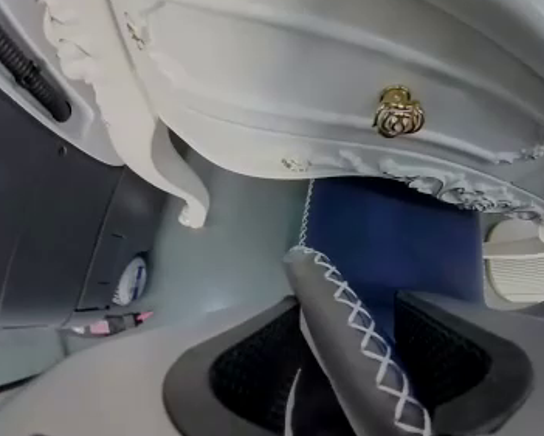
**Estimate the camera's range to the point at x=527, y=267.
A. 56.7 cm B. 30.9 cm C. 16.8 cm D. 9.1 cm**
A

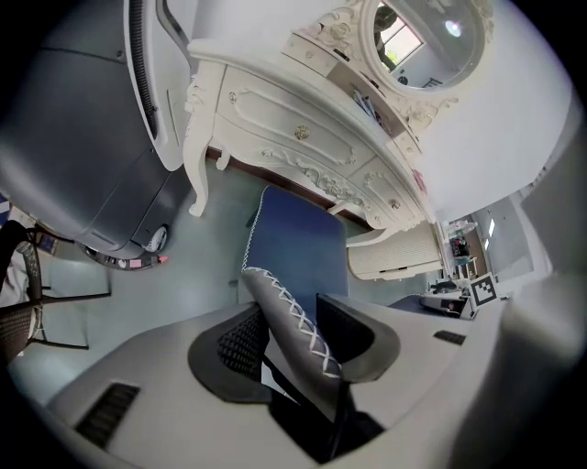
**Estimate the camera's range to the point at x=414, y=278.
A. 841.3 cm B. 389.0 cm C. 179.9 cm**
C

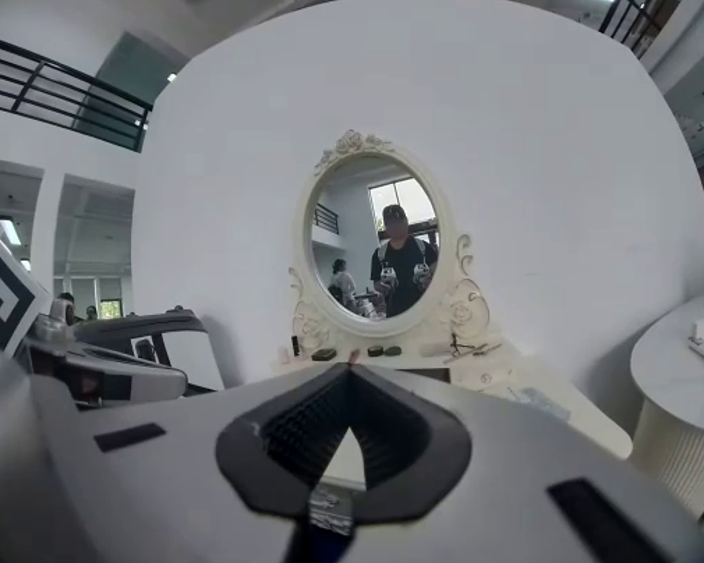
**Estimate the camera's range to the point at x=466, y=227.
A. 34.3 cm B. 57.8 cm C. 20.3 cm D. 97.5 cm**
B

